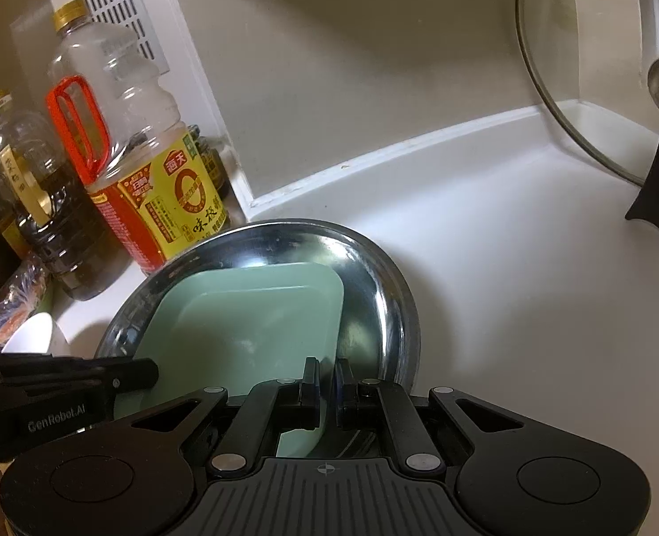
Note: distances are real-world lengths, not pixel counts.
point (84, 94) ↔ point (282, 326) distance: 244 millimeters
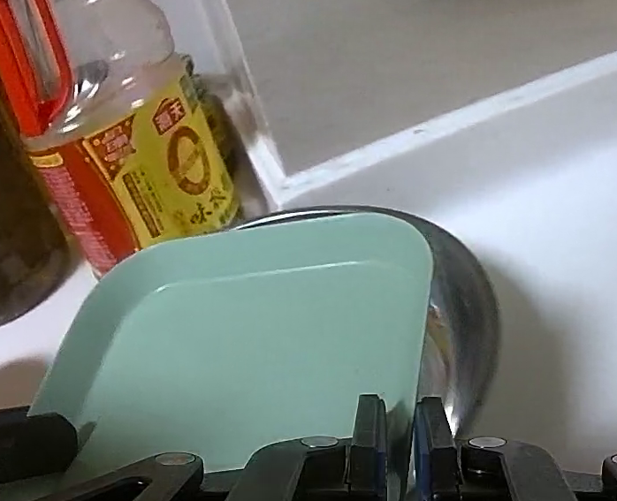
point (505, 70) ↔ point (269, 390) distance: 272 millimeters
